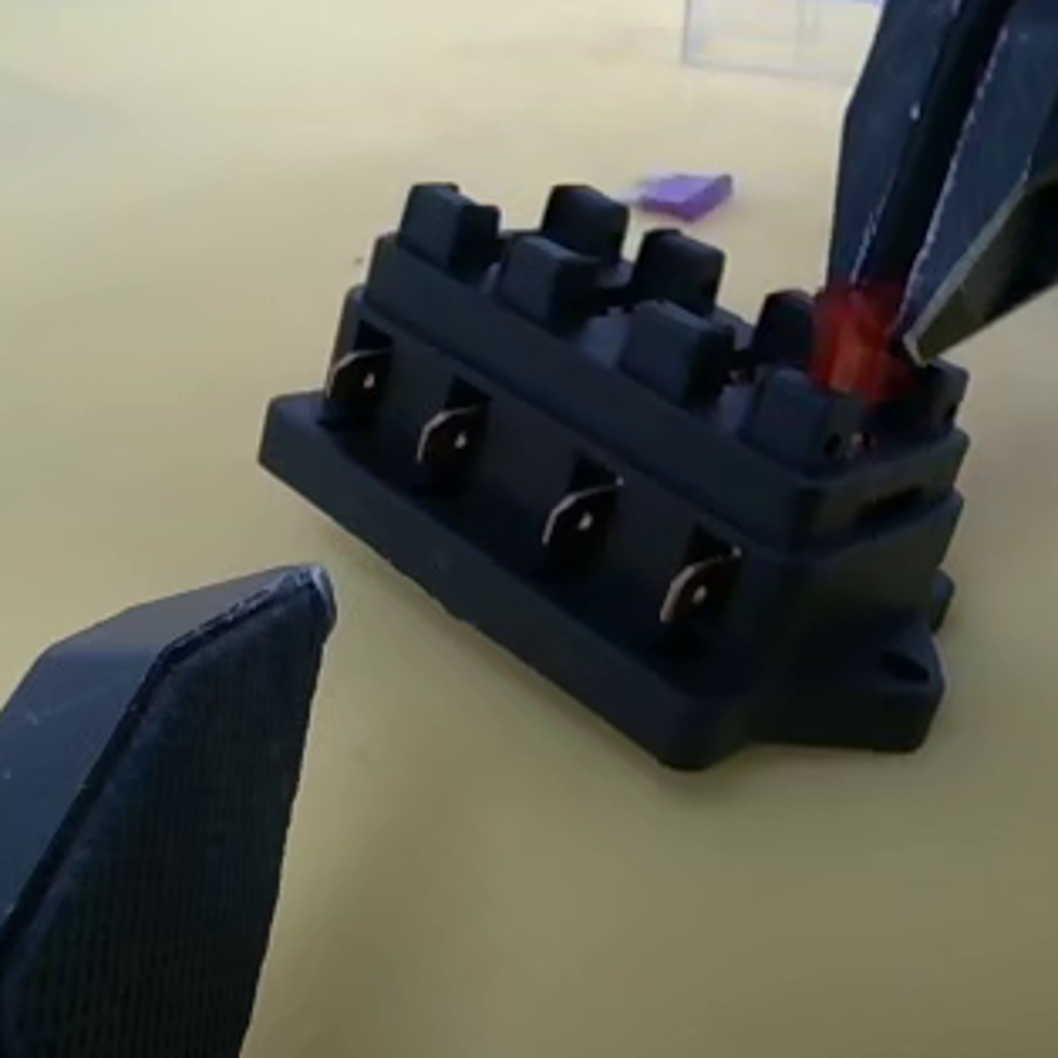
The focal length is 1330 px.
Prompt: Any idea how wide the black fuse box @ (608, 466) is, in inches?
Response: 1.6 inches.

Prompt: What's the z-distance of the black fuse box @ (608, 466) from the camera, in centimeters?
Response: 13.3 centimeters.

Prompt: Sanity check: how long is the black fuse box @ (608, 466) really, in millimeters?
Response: 75 millimeters.

